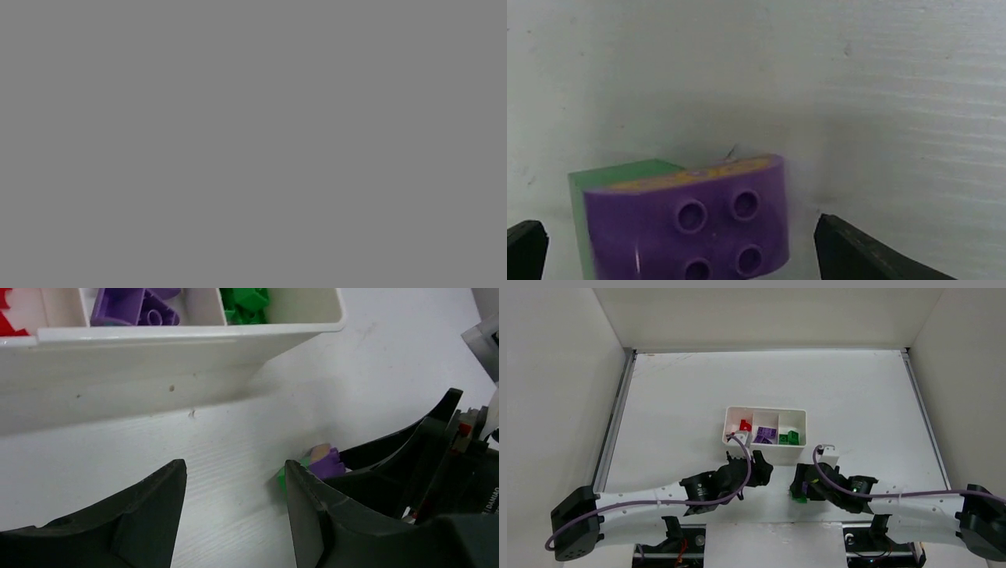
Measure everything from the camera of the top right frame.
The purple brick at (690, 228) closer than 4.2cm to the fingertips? Yes.
